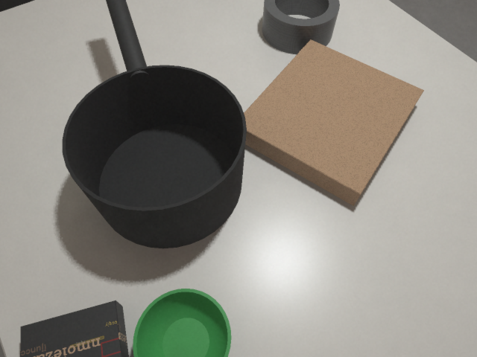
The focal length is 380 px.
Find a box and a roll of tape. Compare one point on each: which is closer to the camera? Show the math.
Box: at (329, 119), depth: about 44.5 cm
Roll of tape: at (298, 30), depth: about 50.8 cm
Comparison: 44.5 < 50.8
Answer: box
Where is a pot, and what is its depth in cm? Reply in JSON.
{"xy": [157, 147], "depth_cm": 45.2}
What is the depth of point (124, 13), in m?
0.417
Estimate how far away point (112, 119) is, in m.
0.419
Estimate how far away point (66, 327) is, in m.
0.326
